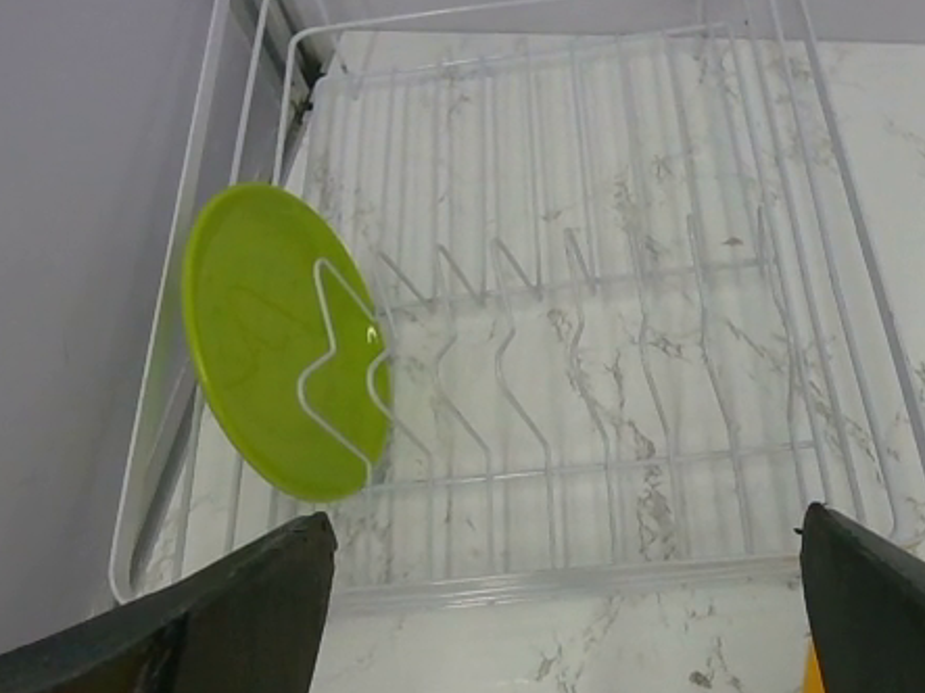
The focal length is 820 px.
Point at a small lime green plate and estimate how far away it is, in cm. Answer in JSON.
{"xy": [253, 312], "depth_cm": 35.1}
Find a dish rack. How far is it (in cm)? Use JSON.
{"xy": [573, 161], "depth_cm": 51.8}
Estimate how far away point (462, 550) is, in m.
0.416
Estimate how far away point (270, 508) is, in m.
0.436
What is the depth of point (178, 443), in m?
0.469
